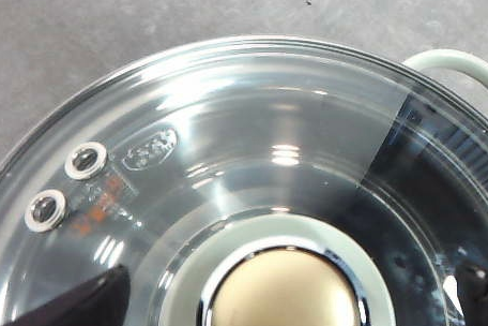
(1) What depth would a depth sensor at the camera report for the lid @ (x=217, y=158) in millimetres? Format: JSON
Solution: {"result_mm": 240}
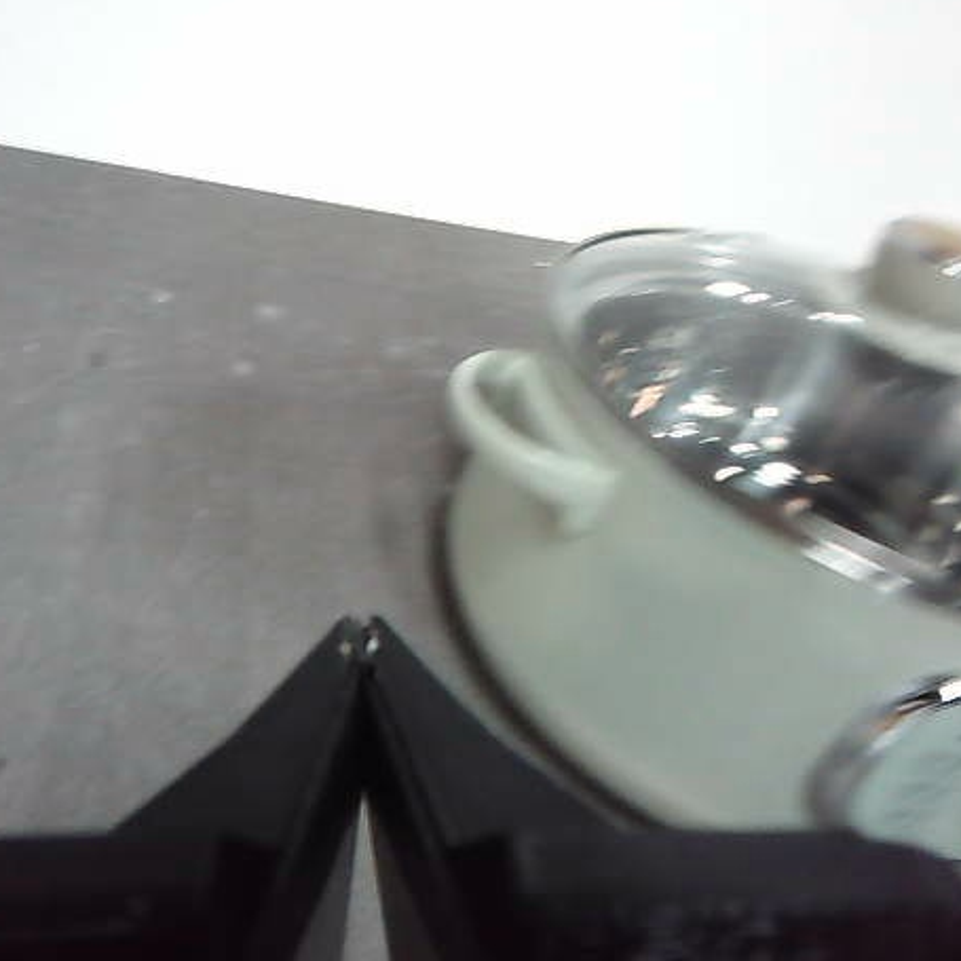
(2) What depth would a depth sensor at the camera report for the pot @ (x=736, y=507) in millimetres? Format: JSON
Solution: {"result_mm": 265}
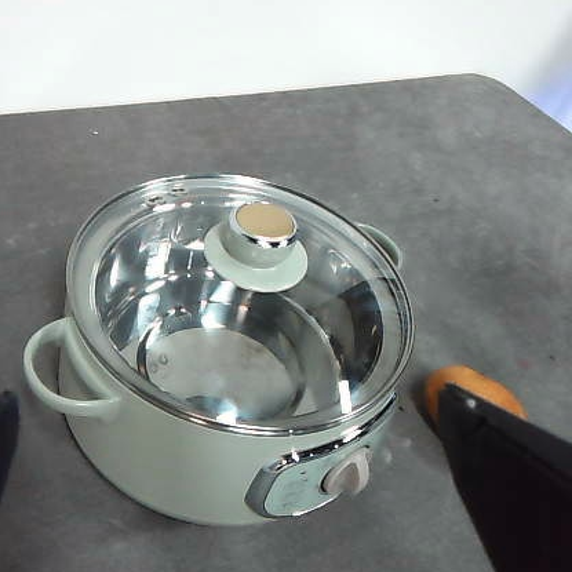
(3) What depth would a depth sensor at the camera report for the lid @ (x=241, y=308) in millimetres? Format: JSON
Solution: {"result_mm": 549}
